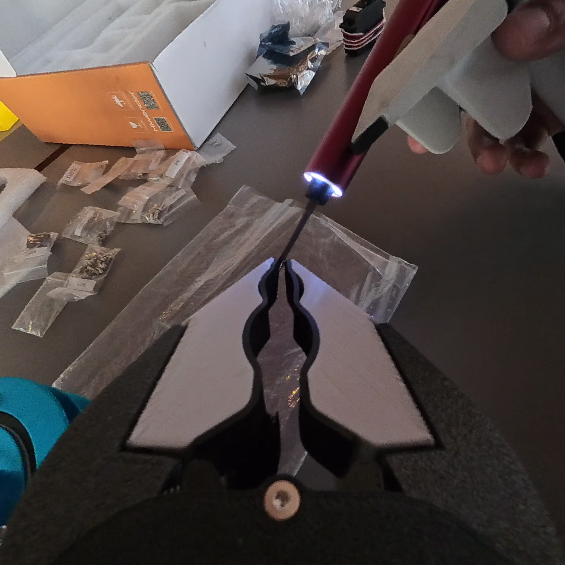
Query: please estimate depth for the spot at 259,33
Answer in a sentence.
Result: The z-distance from the camera to the spot at 259,33 is 401 mm.
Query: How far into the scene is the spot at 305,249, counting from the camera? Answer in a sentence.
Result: From the look of it, the spot at 305,249 is 240 mm from the camera.
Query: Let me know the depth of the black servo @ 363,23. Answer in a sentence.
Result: The image puts the black servo @ 363,23 at a depth of 348 mm.
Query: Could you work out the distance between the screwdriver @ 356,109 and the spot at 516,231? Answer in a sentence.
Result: The real-world distance between the screwdriver @ 356,109 and the spot at 516,231 is approximately 144 mm.
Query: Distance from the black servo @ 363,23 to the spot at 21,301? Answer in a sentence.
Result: The black servo @ 363,23 lies at a distance from the spot at 21,301 of about 439 mm.
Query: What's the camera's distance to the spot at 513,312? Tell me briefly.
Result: The scene depth at the spot at 513,312 is 178 mm.
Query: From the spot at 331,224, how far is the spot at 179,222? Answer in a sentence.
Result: distance from the spot at 331,224 to the spot at 179,222 is roughly 143 mm
